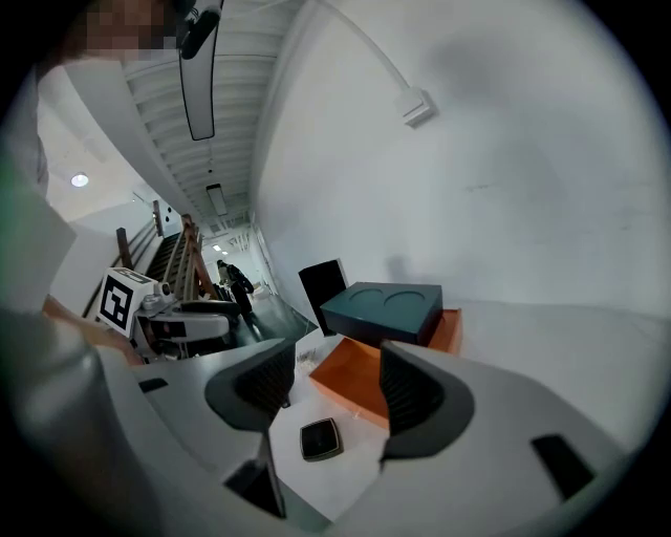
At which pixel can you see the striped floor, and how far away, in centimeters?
I can't tell, because I don't see any striped floor.
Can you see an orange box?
Yes
